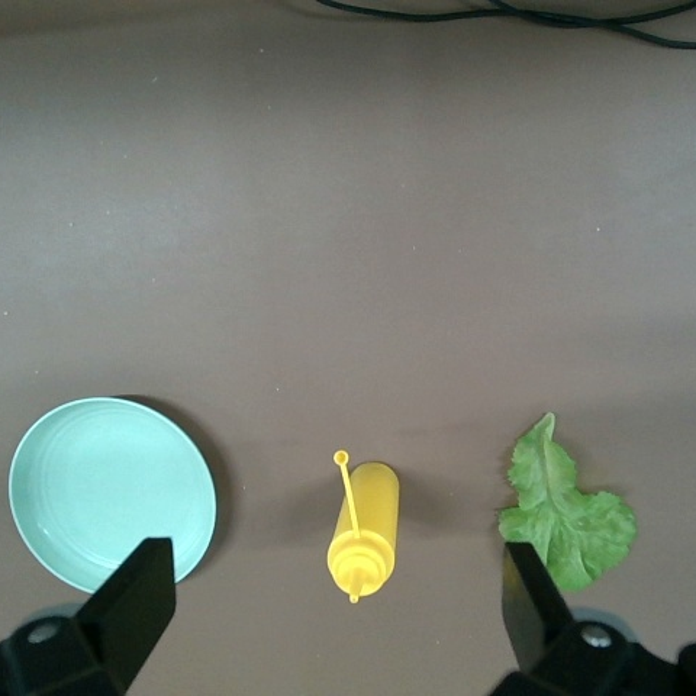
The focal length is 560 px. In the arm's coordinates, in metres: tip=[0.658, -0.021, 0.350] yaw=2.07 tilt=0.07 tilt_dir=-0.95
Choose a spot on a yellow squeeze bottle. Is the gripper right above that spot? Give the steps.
Yellow squeeze bottle: at (363, 550)
Going straight down, the gripper lands at: (390, 368)
Error right in the image ≈ -0.014 m
Error up in the image ≈ -0.104 m
Image right, in the arm's axes = (cos(yaw), sin(yaw)) = (cos(2.07), sin(2.07)) = (-0.479, 0.878)
Image up, in the arm's axes = (-sin(yaw), cos(yaw)) = (-0.878, -0.479)
Move = error right * image right + error up * image up = -0.014 * (-0.479, 0.878) + (-0.104) * (-0.878, -0.479) = (0.098, 0.038) m
New position = tip + move = (0.658, -0.021) + (0.098, 0.038) = (0.756, 0.017) m
Distance to move = sqrt(0.098^2 + 0.038^2) = 0.105 m
Lined up (within 0.02 m)? 0.105 >= 0.02, so no
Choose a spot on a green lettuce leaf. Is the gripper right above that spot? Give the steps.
Green lettuce leaf: at (582, 532)
Going straight down, the gripper lands at: (390, 368)
Error right in the image ≈ 0.176 m
Error up in the image ≈ -0.154 m
Image right, in the arm's axes = (cos(yaw), sin(yaw)) = (cos(2.07), sin(2.07)) = (-0.479, 0.878)
Image up, in the arm's axes = (-sin(yaw), cos(yaw)) = (-0.878, -0.479)
Move = error right * image right + error up * image up = 0.176 * (-0.479, 0.878) + (-0.154) * (-0.878, -0.479) = (0.051, 0.228) m
New position = tip + move = (0.658, -0.021) + (0.051, 0.228) = (0.709, 0.207) m
Distance to move = sqrt(0.051^2 + 0.228^2) = 0.234 m
Lined up (within 0.02 m)? 0.234 >= 0.02, so no
